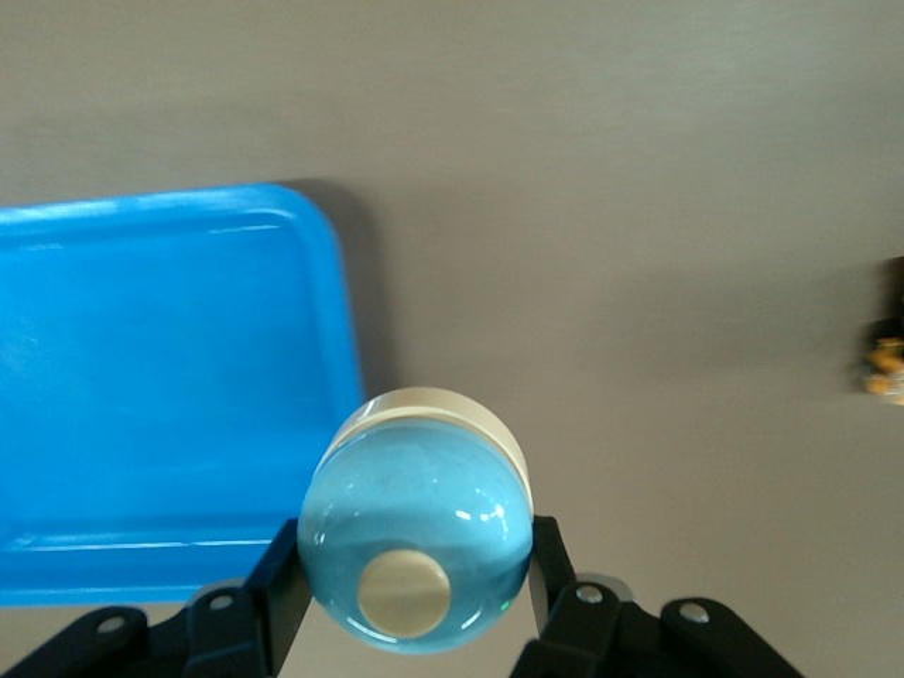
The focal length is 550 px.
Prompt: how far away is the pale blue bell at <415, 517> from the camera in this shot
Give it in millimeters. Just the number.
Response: 120

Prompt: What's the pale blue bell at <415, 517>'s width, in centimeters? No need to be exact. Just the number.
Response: 6

